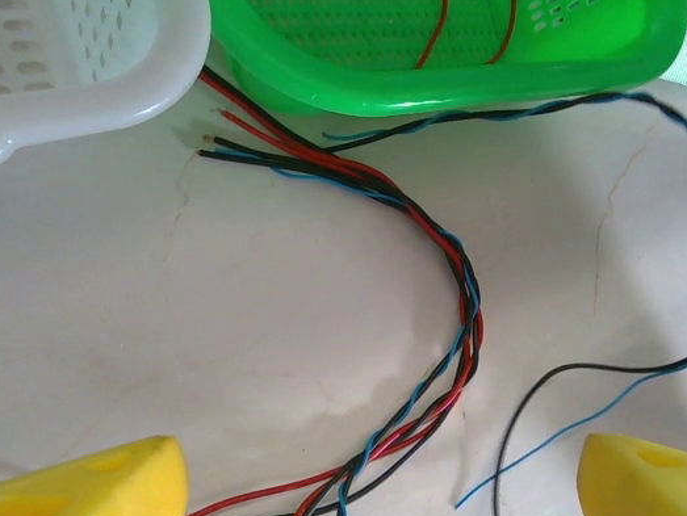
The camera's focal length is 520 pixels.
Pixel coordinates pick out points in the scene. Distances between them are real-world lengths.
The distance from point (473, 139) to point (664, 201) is 17.7cm.
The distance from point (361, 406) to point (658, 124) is 32.5cm.
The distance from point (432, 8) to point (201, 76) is 15.3cm.
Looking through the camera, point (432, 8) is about 31.9cm away.
